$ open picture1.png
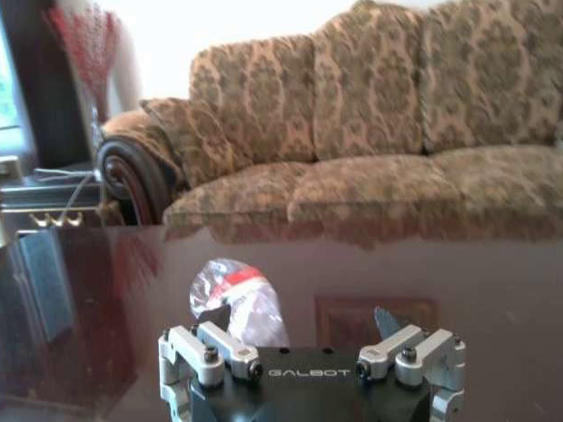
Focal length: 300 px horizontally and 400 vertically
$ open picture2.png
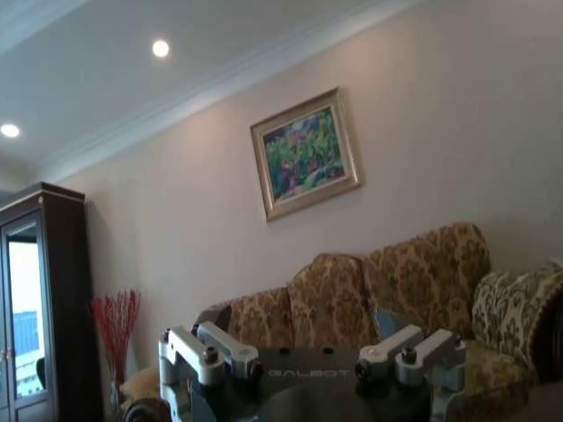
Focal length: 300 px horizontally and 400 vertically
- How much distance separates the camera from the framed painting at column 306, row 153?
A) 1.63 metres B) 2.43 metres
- B
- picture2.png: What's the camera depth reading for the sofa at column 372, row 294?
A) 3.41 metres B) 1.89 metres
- B
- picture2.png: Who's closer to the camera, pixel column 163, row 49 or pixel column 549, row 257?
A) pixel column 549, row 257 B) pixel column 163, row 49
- A
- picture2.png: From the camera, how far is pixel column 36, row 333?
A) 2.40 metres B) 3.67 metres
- A
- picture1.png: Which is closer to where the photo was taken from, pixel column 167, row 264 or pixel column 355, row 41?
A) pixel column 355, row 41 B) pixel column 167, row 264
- B
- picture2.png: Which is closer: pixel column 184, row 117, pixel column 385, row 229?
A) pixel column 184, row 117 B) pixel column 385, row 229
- B
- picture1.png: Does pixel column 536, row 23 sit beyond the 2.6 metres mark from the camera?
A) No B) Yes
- A
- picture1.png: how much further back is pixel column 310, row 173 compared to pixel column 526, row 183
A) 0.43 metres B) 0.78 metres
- A
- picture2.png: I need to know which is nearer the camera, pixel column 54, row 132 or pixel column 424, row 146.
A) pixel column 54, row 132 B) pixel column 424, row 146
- B
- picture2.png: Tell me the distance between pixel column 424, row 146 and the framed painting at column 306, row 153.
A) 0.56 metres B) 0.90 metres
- B
